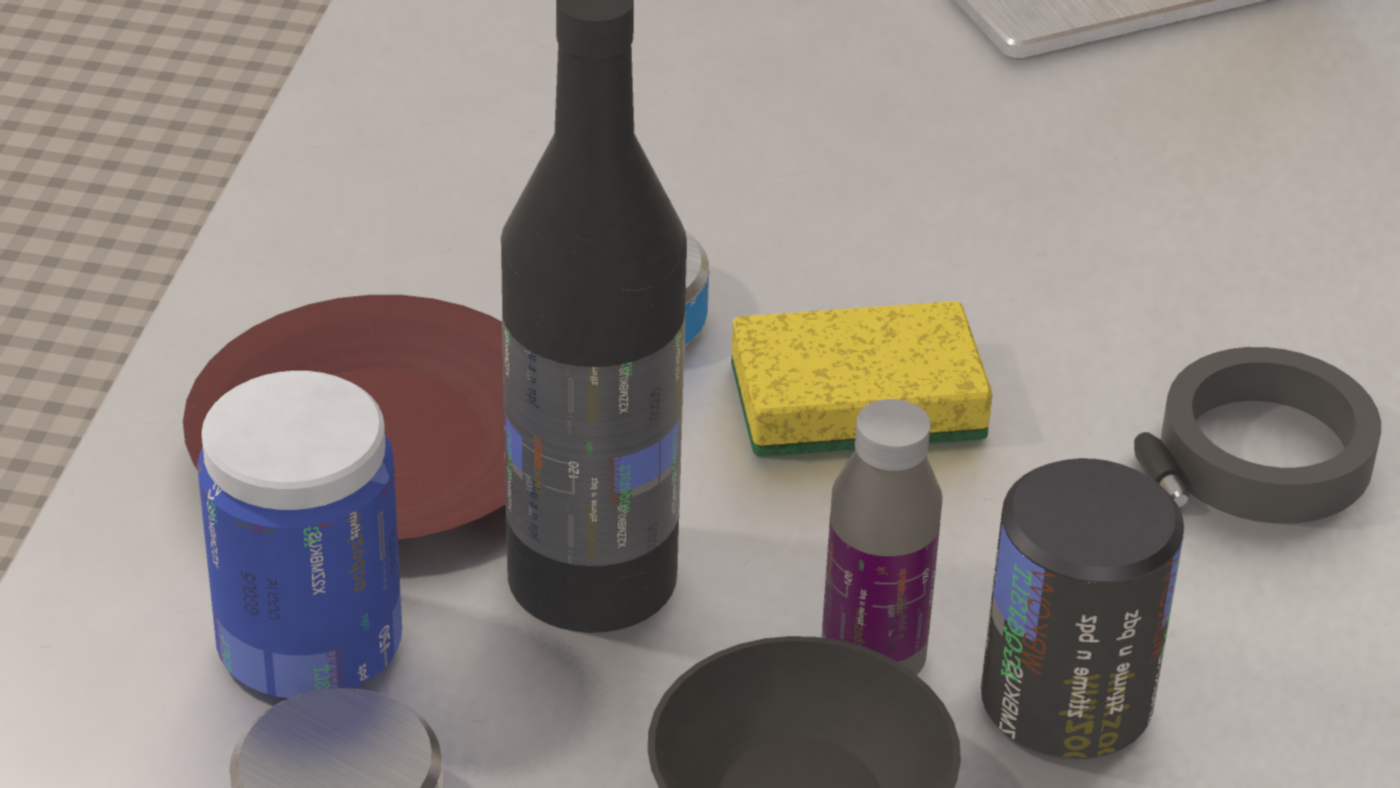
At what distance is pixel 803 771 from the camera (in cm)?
127.6

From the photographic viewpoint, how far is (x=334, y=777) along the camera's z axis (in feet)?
4.017

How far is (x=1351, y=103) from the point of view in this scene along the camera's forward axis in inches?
65.84

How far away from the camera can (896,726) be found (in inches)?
50.33

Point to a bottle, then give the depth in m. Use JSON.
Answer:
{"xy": [884, 537], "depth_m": 1.263}

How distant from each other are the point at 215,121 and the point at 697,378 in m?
1.703

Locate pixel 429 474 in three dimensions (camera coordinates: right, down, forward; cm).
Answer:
(-12.4, 3.7, 141.3)

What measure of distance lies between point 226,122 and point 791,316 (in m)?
1.714

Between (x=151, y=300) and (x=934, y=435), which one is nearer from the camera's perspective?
(x=934, y=435)

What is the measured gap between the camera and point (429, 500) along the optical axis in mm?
1397

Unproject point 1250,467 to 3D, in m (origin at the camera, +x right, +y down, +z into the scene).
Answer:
(0.251, 0.034, 1.401)

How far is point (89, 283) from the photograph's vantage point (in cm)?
288.0

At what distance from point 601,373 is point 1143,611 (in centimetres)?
23.9

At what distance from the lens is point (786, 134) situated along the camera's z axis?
1.636 m

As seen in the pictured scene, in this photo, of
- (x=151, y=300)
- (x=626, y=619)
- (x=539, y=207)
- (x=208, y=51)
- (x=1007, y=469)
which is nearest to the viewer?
(x=539, y=207)

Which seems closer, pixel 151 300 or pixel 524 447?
pixel 524 447

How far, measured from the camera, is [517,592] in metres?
1.351

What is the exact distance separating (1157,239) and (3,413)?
1.443 meters
